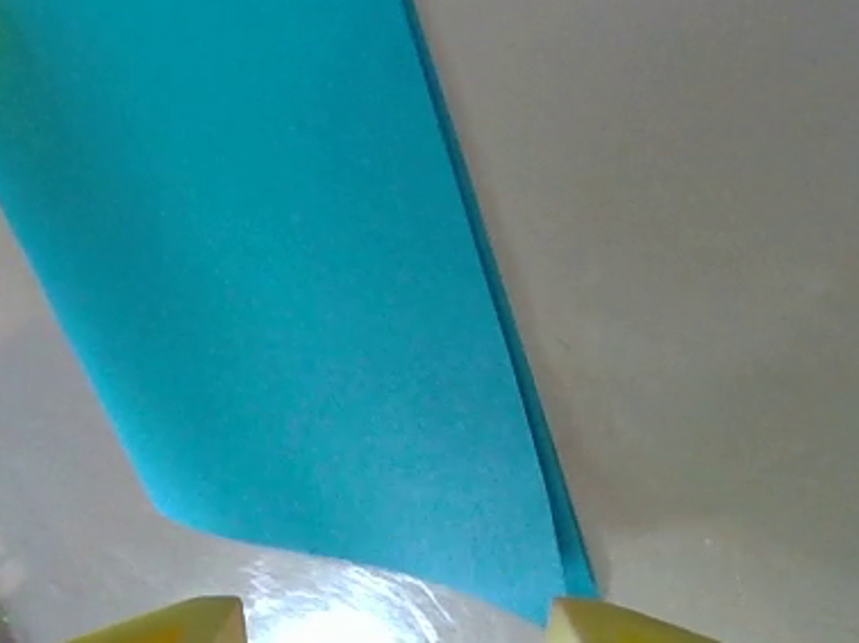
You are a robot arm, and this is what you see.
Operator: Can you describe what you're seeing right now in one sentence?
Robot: A blue-green sheet that looks like folded paper lies on a greyish surface with a bright glare near the bottom, and two yellowish gripper tips show at the lower edge.
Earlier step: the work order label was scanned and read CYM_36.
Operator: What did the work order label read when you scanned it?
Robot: CYM_36
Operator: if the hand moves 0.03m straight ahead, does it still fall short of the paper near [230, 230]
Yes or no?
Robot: Yes
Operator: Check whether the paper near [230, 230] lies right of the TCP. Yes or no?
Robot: No
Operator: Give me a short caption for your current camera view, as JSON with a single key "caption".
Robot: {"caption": "A folded teal sheet on a dull grey surface"}
